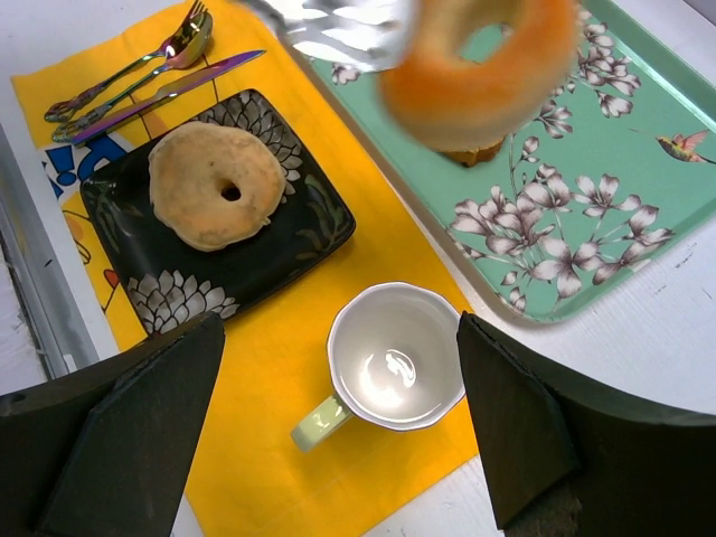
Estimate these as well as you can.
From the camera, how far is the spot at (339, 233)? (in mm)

370 millimetres

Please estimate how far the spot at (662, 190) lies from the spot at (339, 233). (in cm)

30.0 centimetres

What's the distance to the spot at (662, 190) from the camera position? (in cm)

39.9 centimetres

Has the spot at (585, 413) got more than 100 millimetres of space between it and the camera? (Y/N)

N

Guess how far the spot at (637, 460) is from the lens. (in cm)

5.9 centimetres

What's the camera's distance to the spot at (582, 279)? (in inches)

14.7 inches

